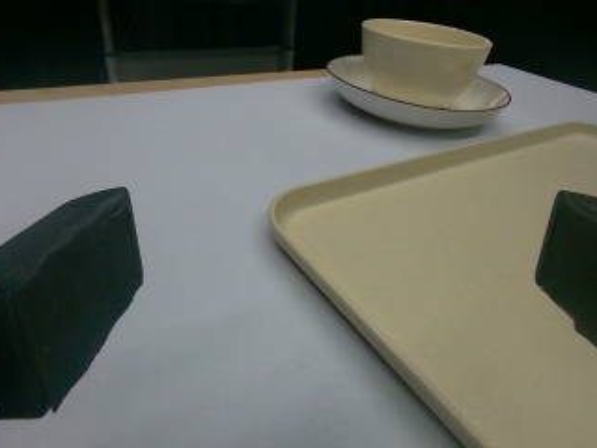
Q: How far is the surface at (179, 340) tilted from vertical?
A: 90 degrees.
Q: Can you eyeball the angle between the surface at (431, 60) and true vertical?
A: 12 degrees.
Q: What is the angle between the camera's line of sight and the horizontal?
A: 35 degrees.
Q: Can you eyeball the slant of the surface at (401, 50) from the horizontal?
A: 80 degrees.
